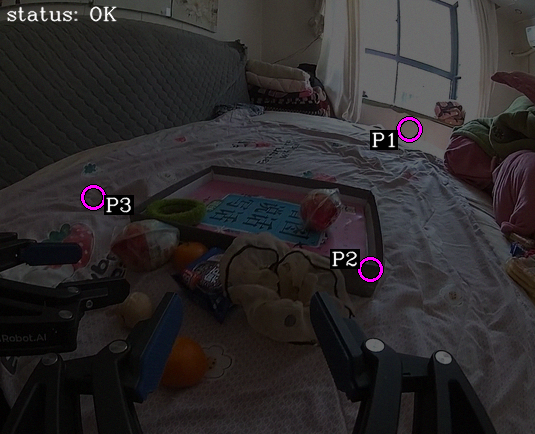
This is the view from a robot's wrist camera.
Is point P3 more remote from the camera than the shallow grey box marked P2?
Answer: yes
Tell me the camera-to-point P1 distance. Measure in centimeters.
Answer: about 246.9 cm
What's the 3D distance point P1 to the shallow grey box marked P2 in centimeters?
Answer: about 295.0 cm
